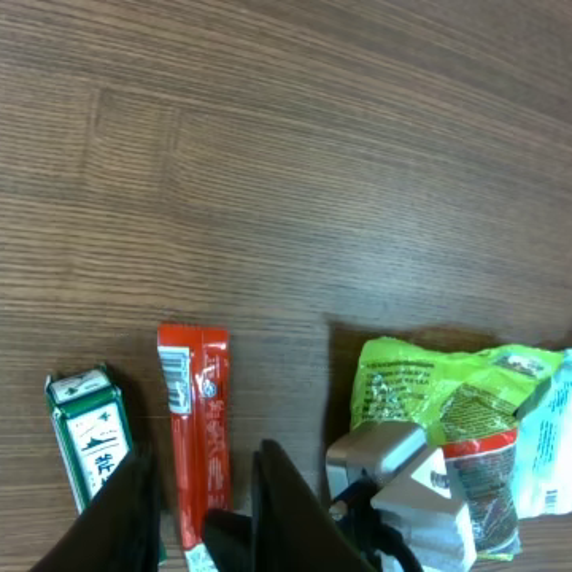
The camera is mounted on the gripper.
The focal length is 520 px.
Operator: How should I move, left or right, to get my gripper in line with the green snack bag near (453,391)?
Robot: right
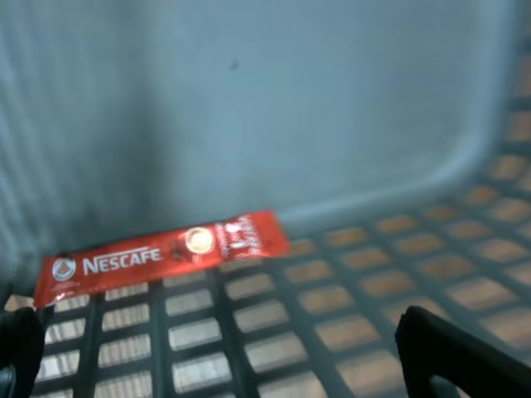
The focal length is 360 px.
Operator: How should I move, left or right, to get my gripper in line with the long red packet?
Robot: left
